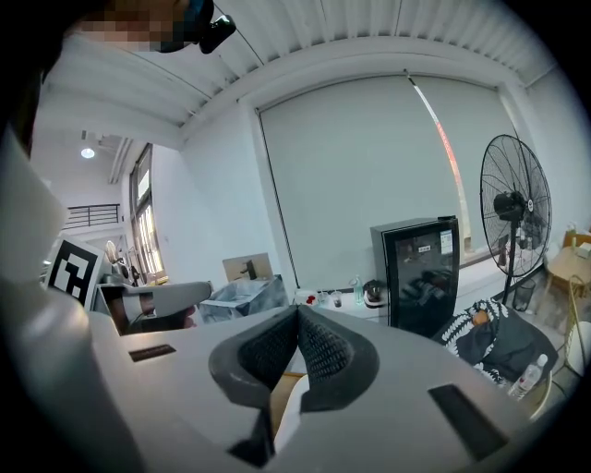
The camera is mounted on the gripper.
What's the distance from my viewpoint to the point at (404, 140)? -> 0.92m
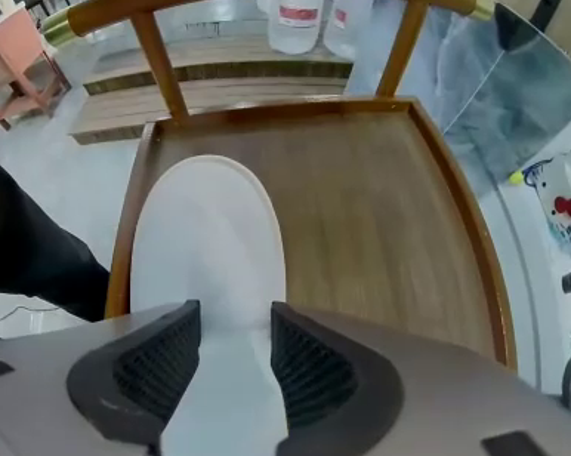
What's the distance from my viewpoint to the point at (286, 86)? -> 1.10m
